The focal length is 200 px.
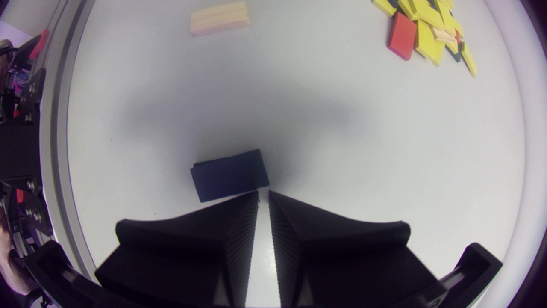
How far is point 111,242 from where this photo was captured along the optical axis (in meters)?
0.117

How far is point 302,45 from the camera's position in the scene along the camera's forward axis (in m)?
0.119

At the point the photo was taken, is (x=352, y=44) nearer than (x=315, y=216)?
No

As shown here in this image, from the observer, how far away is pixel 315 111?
0.119 meters

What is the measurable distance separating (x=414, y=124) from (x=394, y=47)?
6.2 centimetres

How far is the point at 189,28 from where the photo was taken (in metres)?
0.119

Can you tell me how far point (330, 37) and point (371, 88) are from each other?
4.7cm

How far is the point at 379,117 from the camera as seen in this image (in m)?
0.119

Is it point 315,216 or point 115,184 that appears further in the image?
point 115,184

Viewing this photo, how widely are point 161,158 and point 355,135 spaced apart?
0.130 meters

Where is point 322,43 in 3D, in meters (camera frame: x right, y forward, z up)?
(0.039, 0.119, 0.070)

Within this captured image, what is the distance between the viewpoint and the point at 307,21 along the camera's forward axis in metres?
0.119

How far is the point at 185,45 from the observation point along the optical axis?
0.119m

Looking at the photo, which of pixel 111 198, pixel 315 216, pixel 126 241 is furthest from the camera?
pixel 111 198

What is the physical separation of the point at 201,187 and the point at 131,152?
0.206ft

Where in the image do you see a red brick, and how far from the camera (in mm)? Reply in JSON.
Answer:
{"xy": [402, 36], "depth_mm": 112}

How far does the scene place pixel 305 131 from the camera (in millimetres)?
119

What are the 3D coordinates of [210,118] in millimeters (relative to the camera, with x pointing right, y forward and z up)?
(-35, 119, 16)
